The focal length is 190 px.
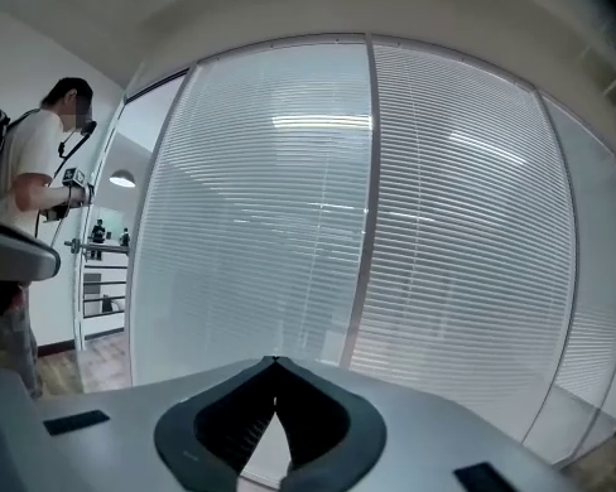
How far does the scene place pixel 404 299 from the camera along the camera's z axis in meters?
0.581

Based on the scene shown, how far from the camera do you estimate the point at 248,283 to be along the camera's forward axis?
667mm

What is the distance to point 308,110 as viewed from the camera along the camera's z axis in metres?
0.781

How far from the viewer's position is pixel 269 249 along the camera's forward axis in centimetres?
68.3

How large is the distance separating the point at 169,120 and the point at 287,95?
2.570 feet

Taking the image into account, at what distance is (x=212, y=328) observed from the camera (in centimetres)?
64.7

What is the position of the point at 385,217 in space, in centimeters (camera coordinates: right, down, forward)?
(26.4, -9.7, 64.2)

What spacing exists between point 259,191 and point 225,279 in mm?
377

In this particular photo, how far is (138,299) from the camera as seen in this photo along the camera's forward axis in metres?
0.712

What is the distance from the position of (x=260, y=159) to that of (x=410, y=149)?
601mm

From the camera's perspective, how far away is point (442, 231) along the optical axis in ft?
1.993

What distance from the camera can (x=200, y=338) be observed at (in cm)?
64.5

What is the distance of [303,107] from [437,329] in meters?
1.023

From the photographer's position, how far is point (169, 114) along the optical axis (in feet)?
3.048

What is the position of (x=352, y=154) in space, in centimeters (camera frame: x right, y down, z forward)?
(17.9, -35.2, 71.2)

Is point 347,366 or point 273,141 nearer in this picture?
point 347,366

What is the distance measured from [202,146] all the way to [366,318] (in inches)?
41.60

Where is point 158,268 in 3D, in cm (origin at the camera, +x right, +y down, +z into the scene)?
(-70.5, 9.6, 72.8)

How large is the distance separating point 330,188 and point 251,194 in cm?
30.6

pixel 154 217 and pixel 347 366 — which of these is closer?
pixel 347 366
